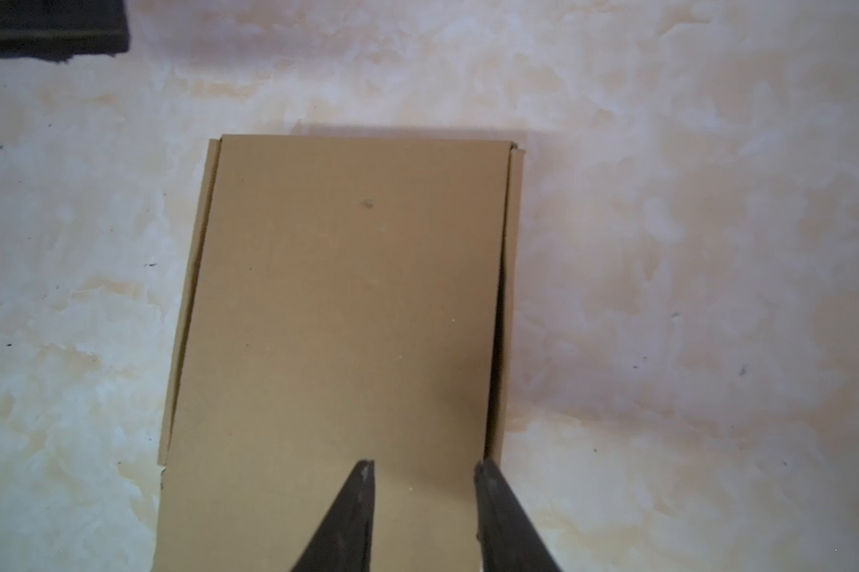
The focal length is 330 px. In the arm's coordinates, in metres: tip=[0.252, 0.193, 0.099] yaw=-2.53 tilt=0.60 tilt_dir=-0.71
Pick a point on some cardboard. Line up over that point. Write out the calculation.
Cardboard: at (339, 359)
Spot straight below the gripper: (436, 435)
Error right in the picture: about -0.042 m
Error up in the picture: about 0.028 m
Picture right, in the arm's axes = (cos(yaw), sin(yaw)) = (cos(-2.53), sin(-2.53)) = (-0.819, -0.574)
Picture up, in the arm's axes = (-sin(yaw), cos(yaw)) = (0.574, -0.819)
Move = error right * picture right + error up * picture up = -0.042 * (-0.819, -0.574) + 0.028 * (0.574, -0.819) = (0.050, 0.001) m
Goal = tip + move = (0.252, 0.193) + (0.050, 0.001) = (0.302, 0.194) m
Length of the move = sqrt(0.050^2 + 0.001^2) = 0.050 m
Lined up to begin with (within 0.02 m)? 0.050 >= 0.02, so no
